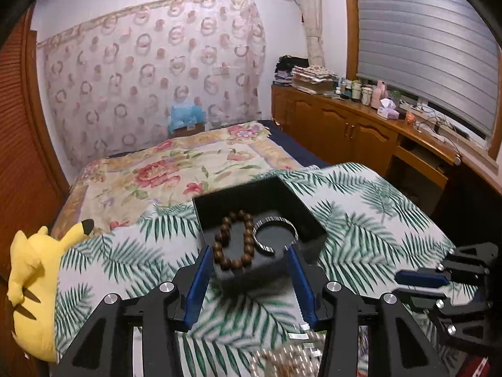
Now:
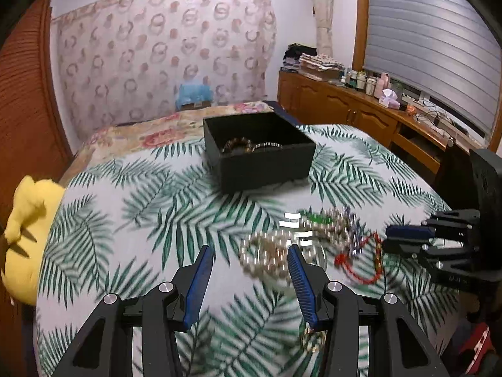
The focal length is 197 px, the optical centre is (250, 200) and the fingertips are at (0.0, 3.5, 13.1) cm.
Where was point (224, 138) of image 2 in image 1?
[218, 216]
